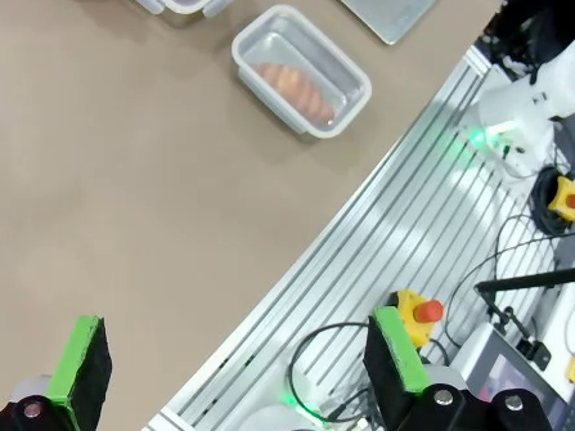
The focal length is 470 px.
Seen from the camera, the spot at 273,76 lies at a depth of 63.0cm.
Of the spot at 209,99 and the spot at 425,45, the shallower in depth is the spot at 209,99.
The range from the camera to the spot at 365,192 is 85.4cm.
